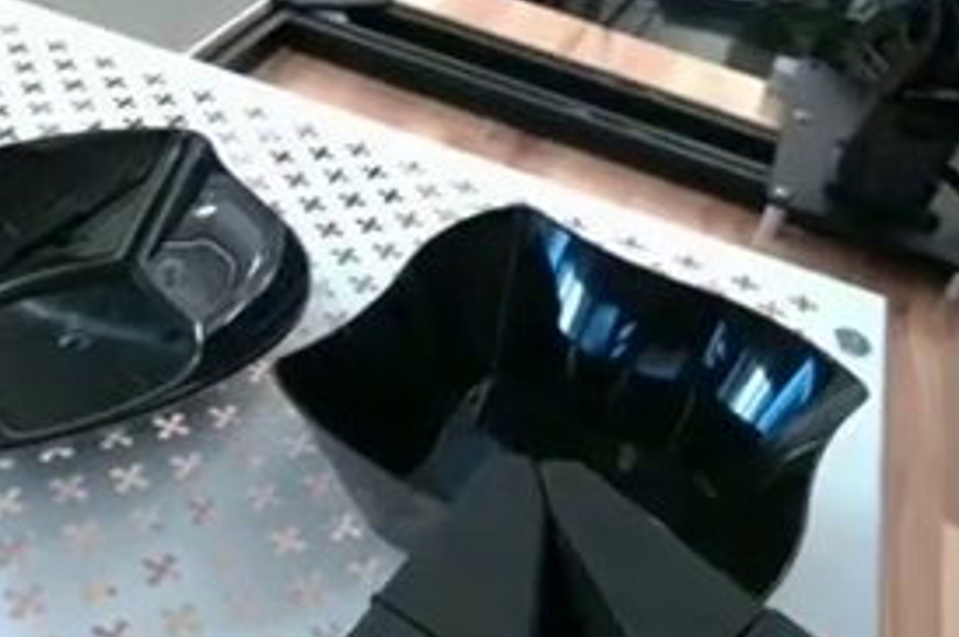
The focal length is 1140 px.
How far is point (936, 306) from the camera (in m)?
0.62
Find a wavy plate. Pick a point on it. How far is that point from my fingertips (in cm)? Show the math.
Where the fingertips would meet: at (553, 521), depth ≈ 11.0 cm
Wavy plate: at (600, 369), depth ≈ 24.1 cm
Ahead = object depth - fingertip depth = 24.1 - 11.0 = 13.1 cm
Right of the fingertips ≈ 2.2 cm
Down from the fingertips ≈ -0.9 cm
Straight-line distance = √(ahead² + right² + down²) = √(13.1² + 2.2² + (-0.9)²) = 13.3 cm
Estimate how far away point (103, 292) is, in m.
0.23
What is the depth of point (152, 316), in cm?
22.4
